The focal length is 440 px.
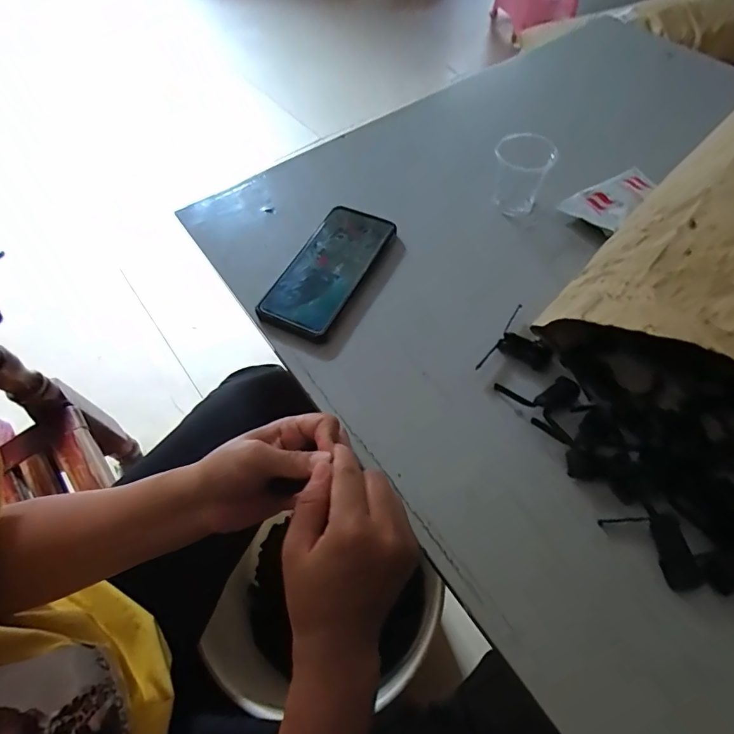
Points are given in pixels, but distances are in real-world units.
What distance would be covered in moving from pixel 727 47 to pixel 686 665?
186.1cm

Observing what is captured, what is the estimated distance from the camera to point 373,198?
0.717m

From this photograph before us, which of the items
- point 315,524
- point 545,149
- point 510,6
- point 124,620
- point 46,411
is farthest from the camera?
point 510,6

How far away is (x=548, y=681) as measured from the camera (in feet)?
0.981

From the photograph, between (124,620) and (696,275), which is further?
(124,620)

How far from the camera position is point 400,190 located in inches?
28.94

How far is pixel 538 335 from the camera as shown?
40.4 centimetres

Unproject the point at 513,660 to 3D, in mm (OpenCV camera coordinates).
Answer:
(101, 202, 302)

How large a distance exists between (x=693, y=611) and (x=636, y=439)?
120 mm

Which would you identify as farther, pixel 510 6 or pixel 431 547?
pixel 510 6

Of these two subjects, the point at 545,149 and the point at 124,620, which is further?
the point at 545,149

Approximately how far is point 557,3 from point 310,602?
2571mm

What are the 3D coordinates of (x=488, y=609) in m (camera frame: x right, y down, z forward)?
(0.086, 0.171, 0.310)

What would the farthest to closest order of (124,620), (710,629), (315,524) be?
(124,620) → (710,629) → (315,524)

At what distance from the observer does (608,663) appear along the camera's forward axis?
0.982 feet

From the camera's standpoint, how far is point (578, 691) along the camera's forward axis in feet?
0.966

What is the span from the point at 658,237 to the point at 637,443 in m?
0.176

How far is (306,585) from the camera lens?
0.244 m

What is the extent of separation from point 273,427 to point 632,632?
0.955 ft

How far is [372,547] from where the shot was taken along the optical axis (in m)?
0.243

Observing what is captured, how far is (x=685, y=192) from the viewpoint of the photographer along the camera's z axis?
39.2cm

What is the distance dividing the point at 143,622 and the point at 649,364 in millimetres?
503

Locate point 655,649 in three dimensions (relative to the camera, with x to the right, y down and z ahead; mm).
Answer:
(194, 190, 295)
